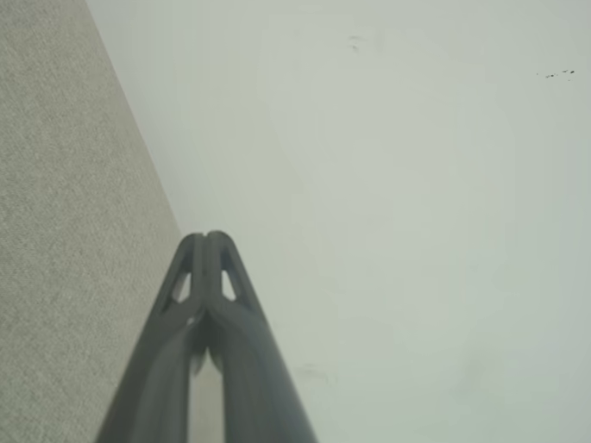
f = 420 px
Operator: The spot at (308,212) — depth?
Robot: approx. 28.2 in
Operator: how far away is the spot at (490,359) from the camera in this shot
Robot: approx. 39.2 in
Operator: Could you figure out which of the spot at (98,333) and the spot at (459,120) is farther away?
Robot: the spot at (459,120)
